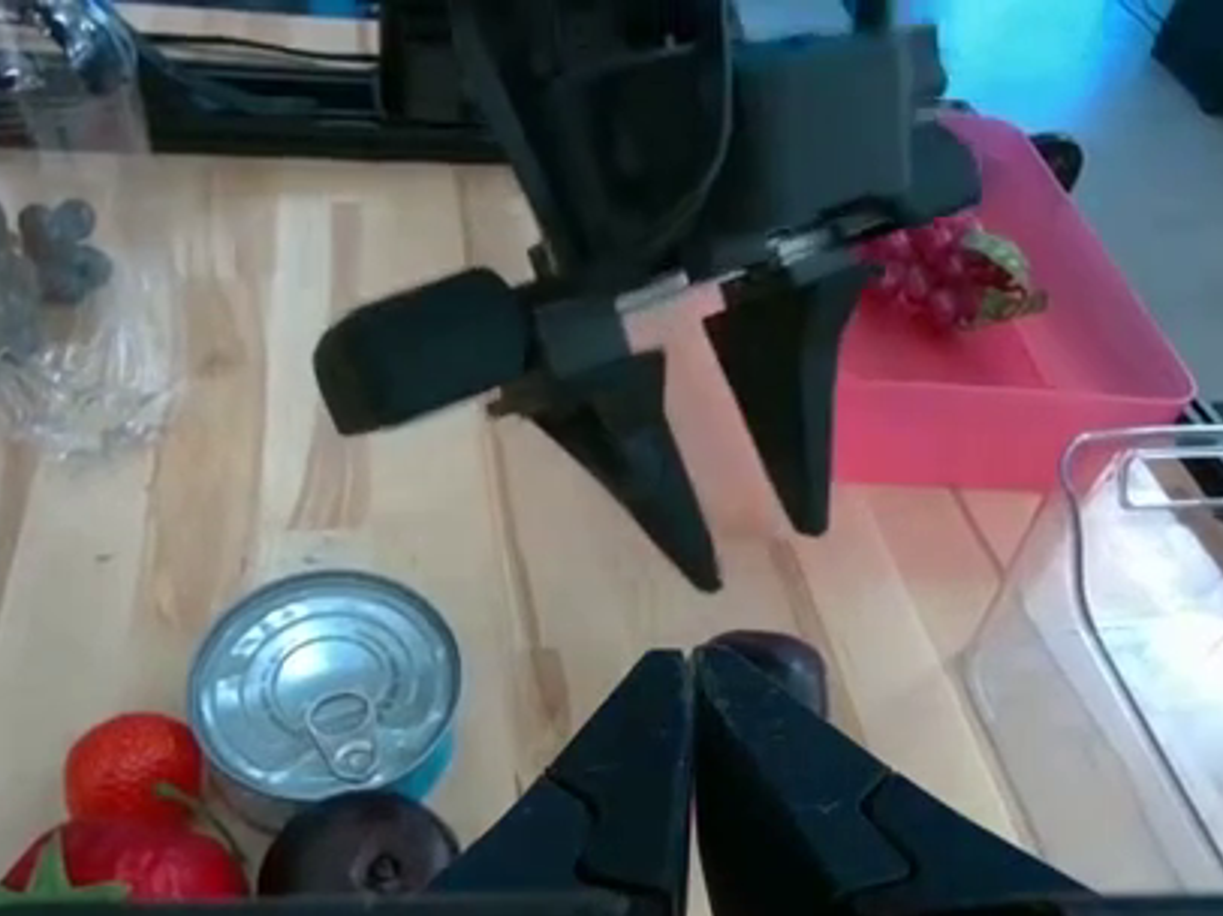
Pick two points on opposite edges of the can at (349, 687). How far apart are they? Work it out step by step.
True size ~ 8.3 cm
Edges: (193, 723), (460, 663)
Size in the image = sqrt((460 - 193)**2 + (723 - 663)**2) = 274 px
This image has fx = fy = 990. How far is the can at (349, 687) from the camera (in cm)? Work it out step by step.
Distance from the camera = focal length * true size / size in the image = 990 * 8.3 / 274 = 30.0 cm
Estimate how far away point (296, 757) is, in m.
0.296
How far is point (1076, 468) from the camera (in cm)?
44.4
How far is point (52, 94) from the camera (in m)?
0.306
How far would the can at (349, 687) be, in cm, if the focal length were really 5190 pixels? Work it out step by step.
Distance from the camera = focal length * true size / size in the image = 5190 * 8.3 / 274 = 157.2 cm
